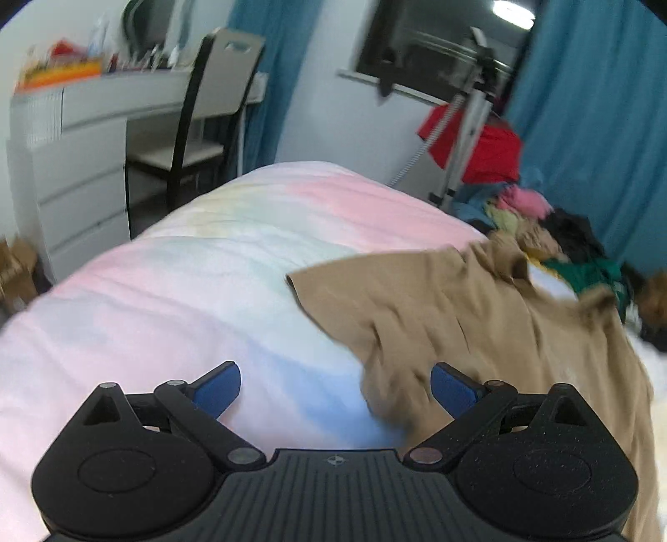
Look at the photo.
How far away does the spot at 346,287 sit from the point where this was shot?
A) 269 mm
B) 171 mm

A

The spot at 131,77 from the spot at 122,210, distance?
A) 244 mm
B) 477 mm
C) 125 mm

B

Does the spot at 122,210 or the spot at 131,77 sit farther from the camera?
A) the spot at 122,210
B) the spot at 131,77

A

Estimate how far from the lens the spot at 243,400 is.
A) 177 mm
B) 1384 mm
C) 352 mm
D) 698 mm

A

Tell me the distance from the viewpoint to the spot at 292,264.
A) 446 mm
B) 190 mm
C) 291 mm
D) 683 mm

C

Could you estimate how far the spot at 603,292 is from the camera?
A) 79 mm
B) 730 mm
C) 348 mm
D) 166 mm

C

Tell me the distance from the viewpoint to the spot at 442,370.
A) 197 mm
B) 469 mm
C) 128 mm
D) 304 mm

C

